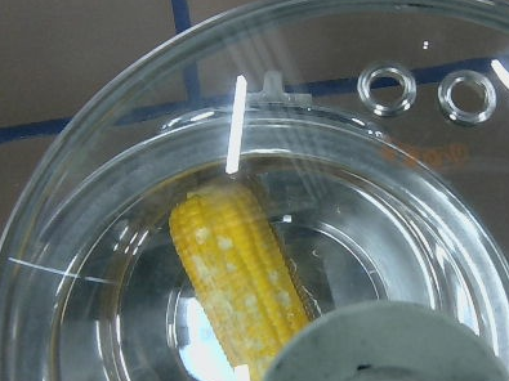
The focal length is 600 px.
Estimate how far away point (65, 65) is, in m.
0.38
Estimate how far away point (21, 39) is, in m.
0.38
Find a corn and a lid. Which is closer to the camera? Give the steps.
Corn: pixel (227, 245), depth ~ 30.0 cm
Lid: pixel (309, 133), depth ~ 24.3 cm
Depths: 24.3 < 30.0
Answer: lid
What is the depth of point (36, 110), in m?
0.38
